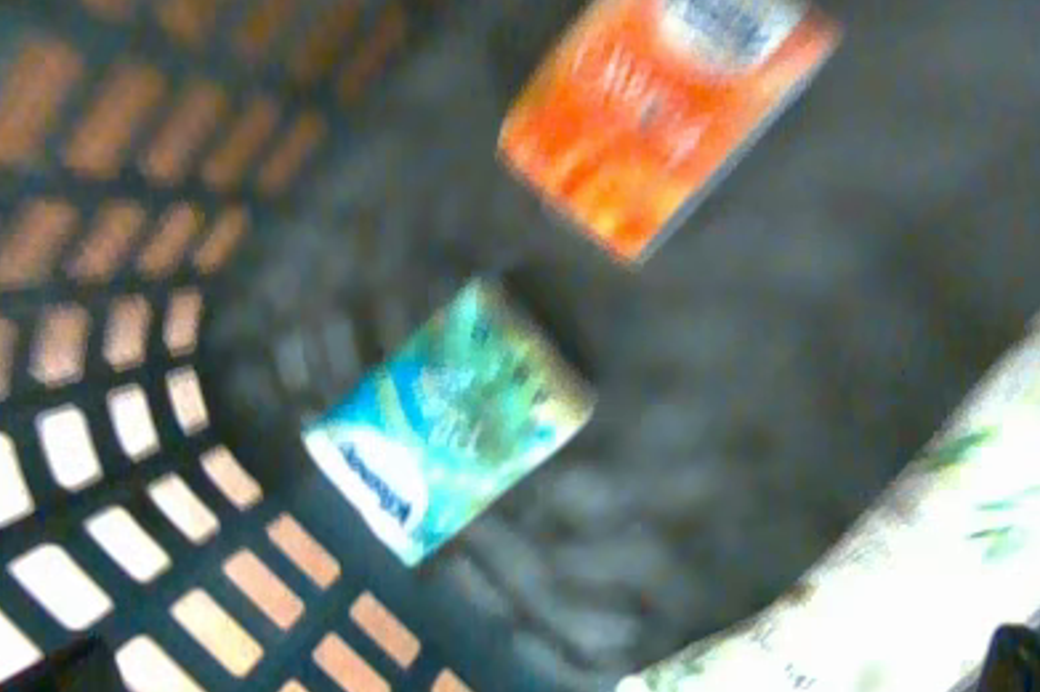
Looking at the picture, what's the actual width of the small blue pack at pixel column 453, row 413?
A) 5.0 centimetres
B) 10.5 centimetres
A
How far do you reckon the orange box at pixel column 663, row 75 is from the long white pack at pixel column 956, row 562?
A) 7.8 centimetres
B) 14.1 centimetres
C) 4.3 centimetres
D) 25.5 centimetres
B
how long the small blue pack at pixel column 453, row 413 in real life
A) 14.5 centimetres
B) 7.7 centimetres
B
